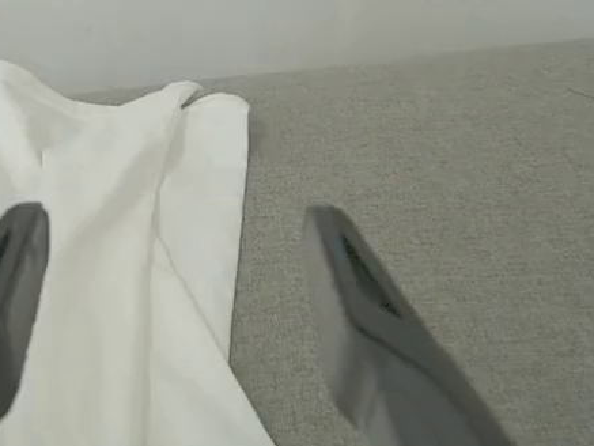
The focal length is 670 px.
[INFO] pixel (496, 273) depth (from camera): 319 mm
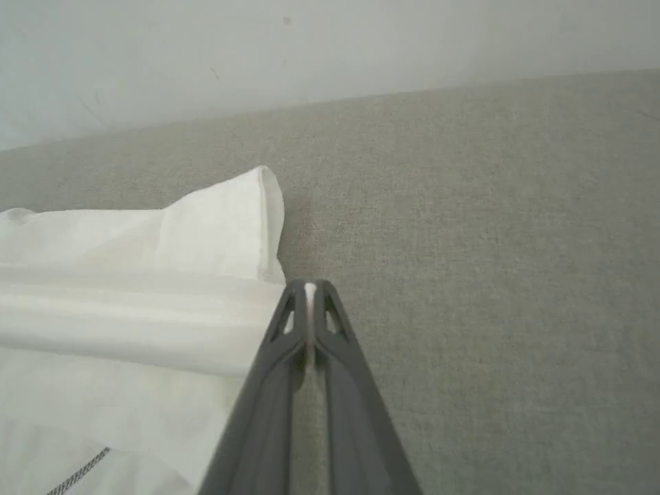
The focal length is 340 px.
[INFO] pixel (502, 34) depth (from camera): 401 mm
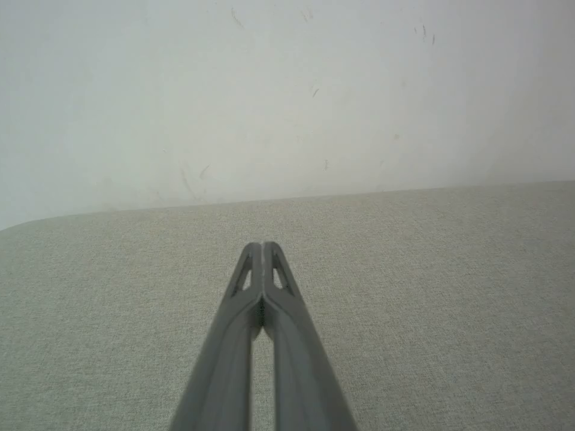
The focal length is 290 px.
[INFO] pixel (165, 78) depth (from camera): 450 mm
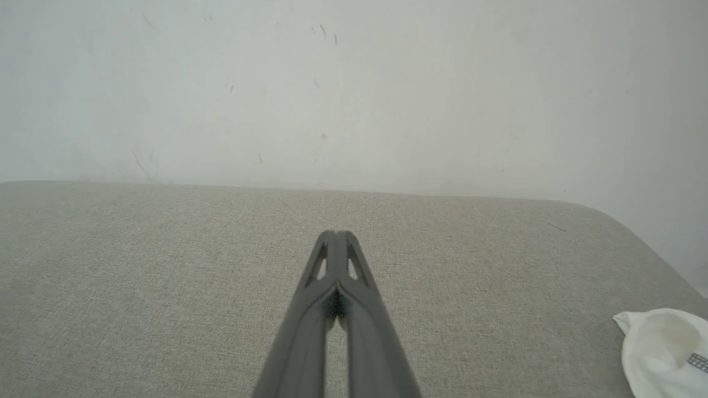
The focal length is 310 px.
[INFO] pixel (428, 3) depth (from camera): 430 mm
